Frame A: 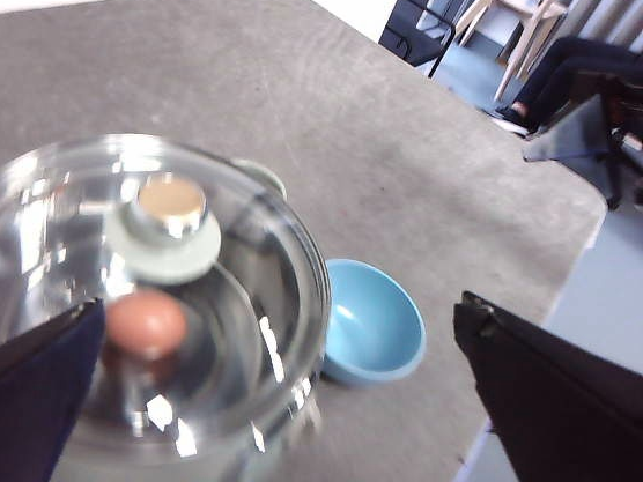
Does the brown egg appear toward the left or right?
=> left
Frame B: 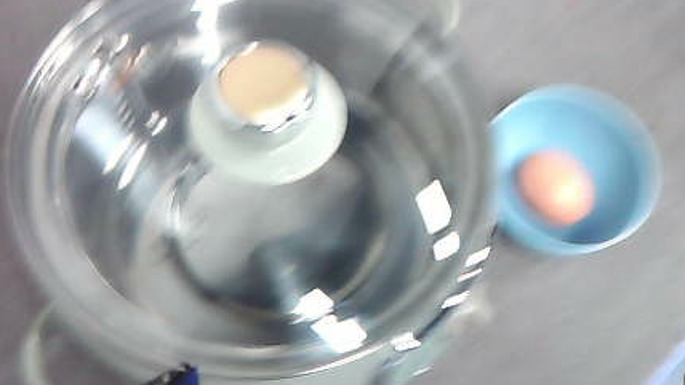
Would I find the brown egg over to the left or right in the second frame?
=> right
